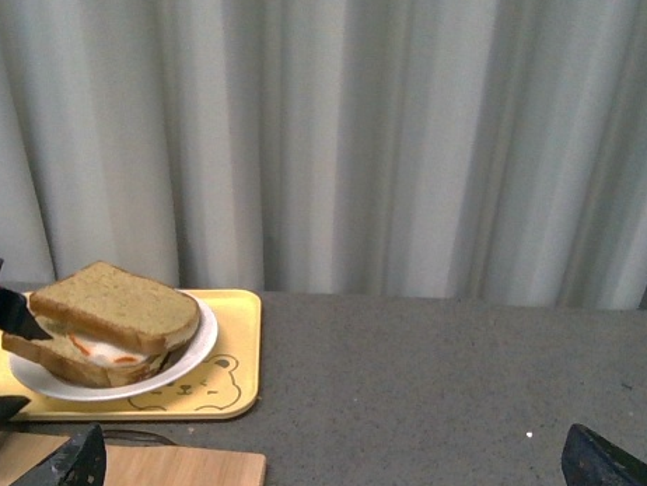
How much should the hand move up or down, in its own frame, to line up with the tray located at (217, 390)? Down by 26.5 centimeters
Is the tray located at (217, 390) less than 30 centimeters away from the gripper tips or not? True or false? False
